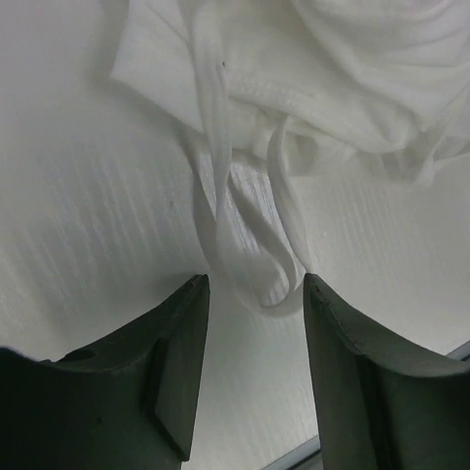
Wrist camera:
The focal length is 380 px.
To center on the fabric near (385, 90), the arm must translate right.
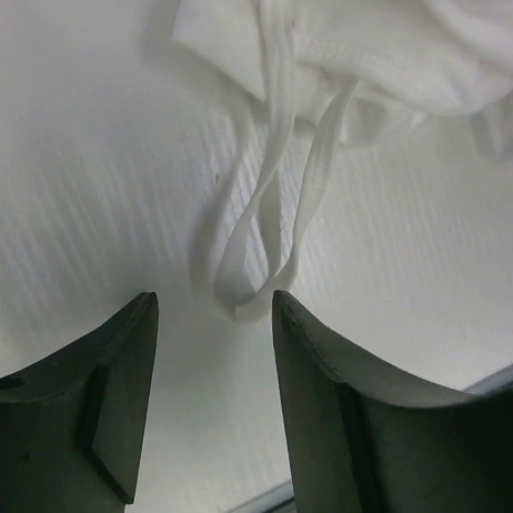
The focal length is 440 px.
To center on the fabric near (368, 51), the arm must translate right.
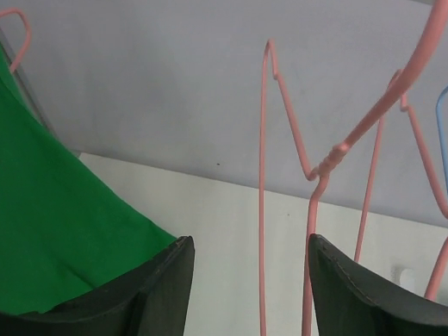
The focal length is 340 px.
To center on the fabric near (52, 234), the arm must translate left.
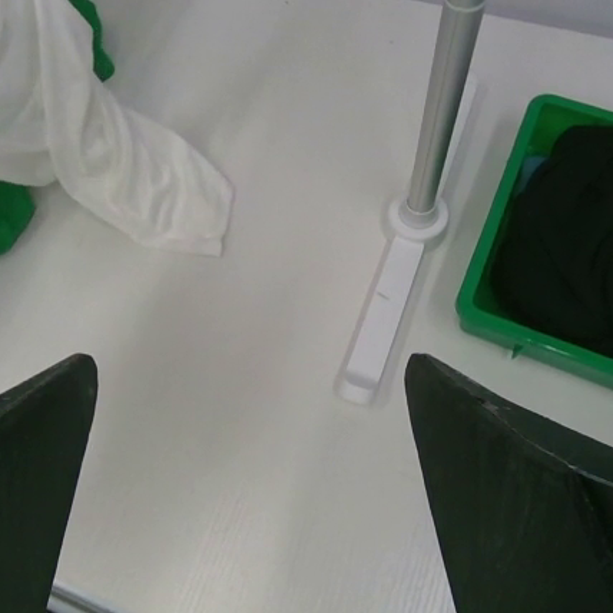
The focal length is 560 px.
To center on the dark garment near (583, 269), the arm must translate right.
